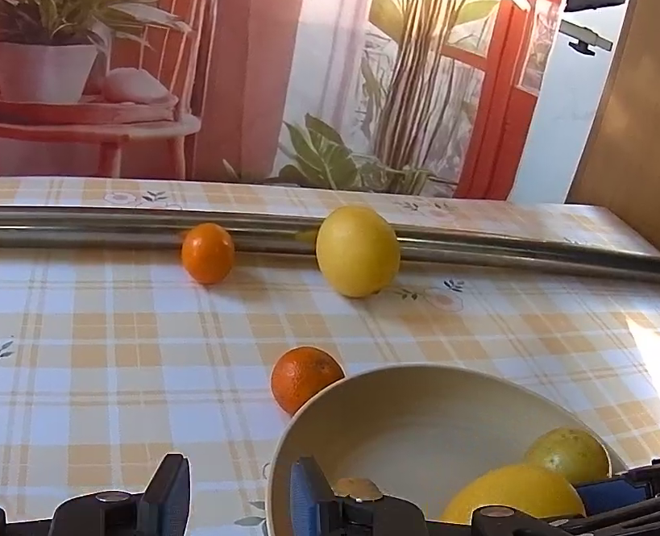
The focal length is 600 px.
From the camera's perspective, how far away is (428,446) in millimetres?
294

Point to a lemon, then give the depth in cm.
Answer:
(359,251), 38.6 cm

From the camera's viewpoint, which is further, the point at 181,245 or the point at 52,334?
the point at 181,245

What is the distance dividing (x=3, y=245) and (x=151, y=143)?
0.45m

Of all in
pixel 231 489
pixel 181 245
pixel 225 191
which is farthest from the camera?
pixel 225 191

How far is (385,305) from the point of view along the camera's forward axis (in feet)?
1.36

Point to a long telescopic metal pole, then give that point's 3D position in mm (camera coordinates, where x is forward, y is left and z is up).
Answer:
(87, 229), at (382, 161, 28)

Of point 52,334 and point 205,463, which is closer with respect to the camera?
point 205,463

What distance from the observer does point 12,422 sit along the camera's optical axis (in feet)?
0.81

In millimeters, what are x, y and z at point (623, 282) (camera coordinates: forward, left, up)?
(548, -292, -8)

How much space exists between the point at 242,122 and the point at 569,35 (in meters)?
0.65

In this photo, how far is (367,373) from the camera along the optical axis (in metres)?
0.30

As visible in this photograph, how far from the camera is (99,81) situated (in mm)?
728

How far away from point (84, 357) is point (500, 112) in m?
0.75

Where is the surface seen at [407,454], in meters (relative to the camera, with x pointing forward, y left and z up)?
(0.286, -0.040, -0.091)

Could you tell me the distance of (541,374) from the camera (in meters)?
0.38

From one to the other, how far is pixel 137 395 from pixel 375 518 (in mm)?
220

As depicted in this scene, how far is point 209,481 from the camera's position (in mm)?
252

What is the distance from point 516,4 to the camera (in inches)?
31.38
